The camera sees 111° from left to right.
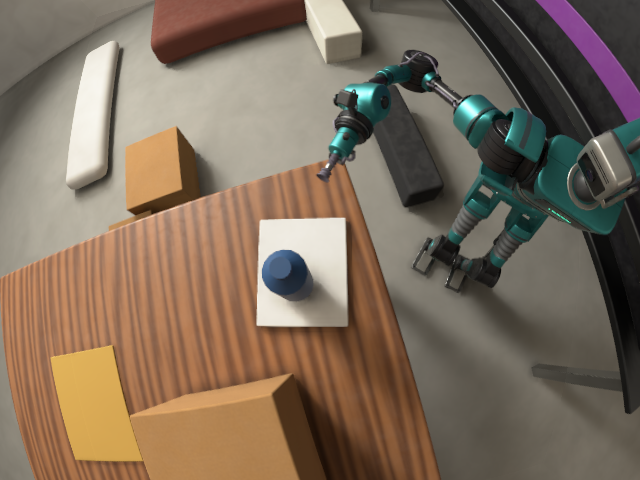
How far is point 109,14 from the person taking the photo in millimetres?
2368

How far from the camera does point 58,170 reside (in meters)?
1.989

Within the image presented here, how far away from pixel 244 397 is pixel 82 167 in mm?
2111

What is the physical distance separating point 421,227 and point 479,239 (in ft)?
1.128

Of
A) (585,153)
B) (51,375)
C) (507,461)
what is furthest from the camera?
(507,461)

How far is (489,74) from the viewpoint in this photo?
1982 millimetres

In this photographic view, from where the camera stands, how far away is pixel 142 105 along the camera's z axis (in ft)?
6.790

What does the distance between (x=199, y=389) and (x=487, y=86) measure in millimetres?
2415

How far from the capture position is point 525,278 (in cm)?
160.3

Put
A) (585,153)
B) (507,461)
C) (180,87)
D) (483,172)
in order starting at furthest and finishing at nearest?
(180,87) → (507,461) → (483,172) → (585,153)

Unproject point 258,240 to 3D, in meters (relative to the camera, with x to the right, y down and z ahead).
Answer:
(-0.159, 0.001, 0.843)

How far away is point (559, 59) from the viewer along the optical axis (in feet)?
2.652

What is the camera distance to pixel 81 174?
180.0 centimetres

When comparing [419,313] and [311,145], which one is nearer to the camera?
[419,313]

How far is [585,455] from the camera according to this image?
49.97 inches

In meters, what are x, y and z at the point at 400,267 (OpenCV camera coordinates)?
(0.415, 0.142, 1.665)

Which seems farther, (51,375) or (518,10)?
(518,10)

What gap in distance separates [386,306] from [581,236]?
1.738 m

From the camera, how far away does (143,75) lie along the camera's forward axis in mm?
2162

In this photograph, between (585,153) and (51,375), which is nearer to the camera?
(585,153)

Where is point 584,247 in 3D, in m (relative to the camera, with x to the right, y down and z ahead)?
(1.673, 0.047, 1.620)

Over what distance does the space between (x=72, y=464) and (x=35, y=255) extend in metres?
1.838

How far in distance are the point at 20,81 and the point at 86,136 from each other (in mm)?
2265
